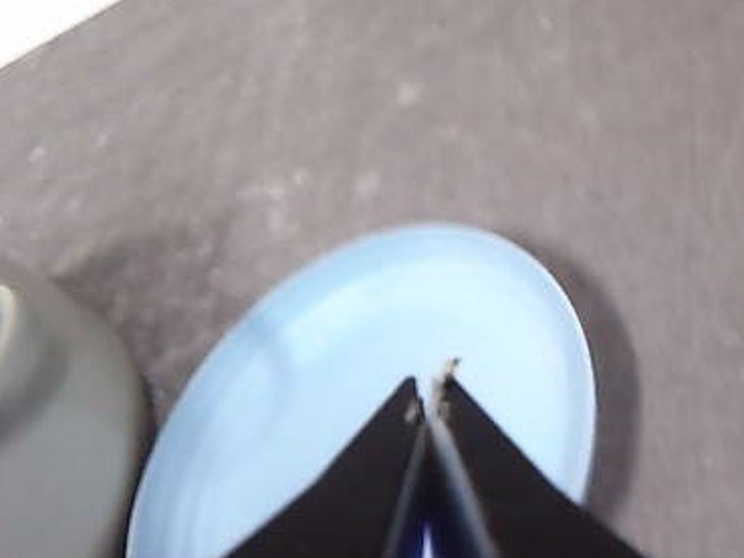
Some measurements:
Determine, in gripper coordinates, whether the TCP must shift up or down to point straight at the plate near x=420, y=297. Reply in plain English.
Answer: To aim directly at the plate near x=420, y=297, the end effector must shift, in its own frame, down.
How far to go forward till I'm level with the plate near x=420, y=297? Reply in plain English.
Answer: Along the tool axis, the plate sits beyond the tool tip by 9.4 inches.
